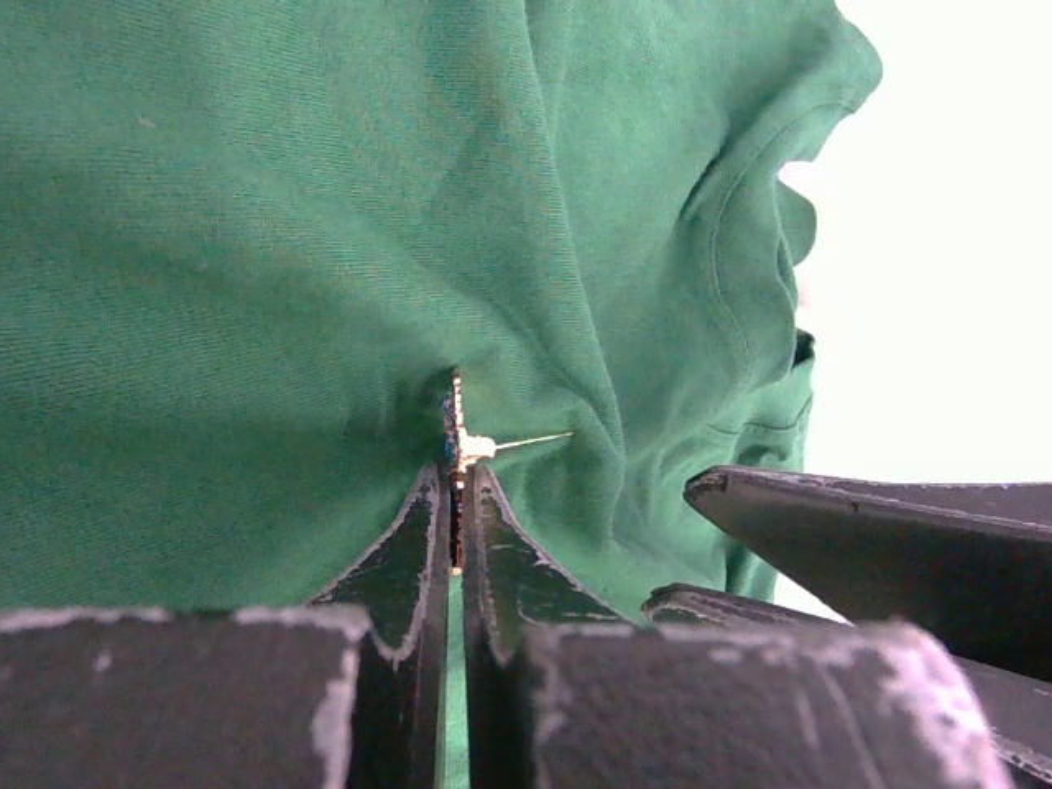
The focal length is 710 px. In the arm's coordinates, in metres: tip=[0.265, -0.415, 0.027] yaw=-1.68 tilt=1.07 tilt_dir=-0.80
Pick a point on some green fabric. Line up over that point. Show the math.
Green fabric: pixel (153, 226)
Spot straight below the gripper: (426, 478)
Offset right in the picture ~ -0.057 m
Offset up in the picture ~ 0.050 m
Picture right, in the arm's axes = (cos(yaw), sin(yaw)) = (cos(-1.68), sin(-1.68)) = (-0.109, -0.994)
Picture up, in the arm's axes = (-sin(yaw), cos(yaw)) = (0.994, -0.109)
Move = offset right * picture right + offset up * picture up = -0.057 * (-0.109, -0.994) + 0.050 * (0.994, -0.109) = (0.056, 0.051) m
Target = tip + move = (0.265, -0.415) + (0.056, 0.051) = (0.321, -0.364) m
Distance to move = sqrt(0.056**2 + 0.051**2) = 0.076 m
Lined up to begin with (within 0.02 m)? 0.076 >= 0.02, so no
